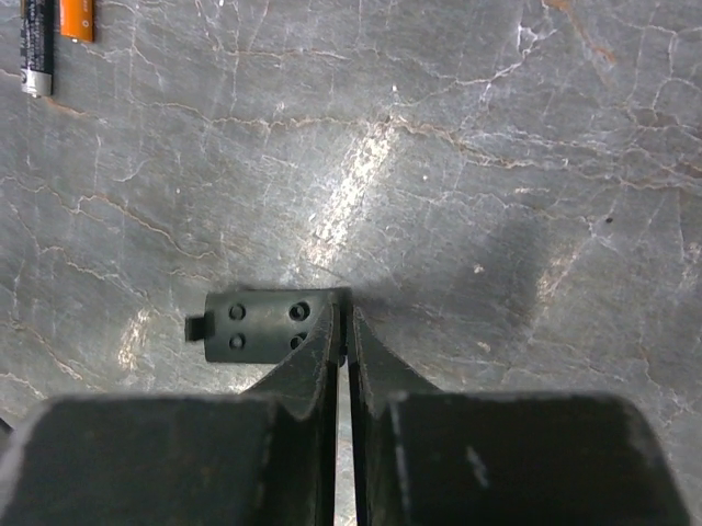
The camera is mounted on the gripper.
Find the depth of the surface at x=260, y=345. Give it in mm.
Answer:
161mm
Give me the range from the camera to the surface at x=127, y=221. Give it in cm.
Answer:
17.9cm
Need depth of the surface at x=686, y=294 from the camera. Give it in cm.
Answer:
12.0cm
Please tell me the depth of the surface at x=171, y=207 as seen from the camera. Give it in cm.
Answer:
17.1cm
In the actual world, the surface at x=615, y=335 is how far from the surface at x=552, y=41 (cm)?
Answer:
8.8cm
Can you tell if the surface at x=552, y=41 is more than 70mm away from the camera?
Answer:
Yep
